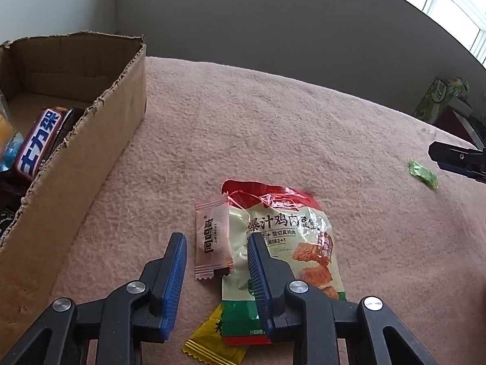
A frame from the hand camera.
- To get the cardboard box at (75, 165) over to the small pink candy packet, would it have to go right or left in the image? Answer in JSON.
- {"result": "right"}
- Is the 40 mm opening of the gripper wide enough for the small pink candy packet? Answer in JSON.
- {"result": true}
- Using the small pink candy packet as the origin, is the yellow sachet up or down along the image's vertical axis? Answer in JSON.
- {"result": "down"}
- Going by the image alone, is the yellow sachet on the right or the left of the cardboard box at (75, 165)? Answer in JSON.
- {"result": "right"}
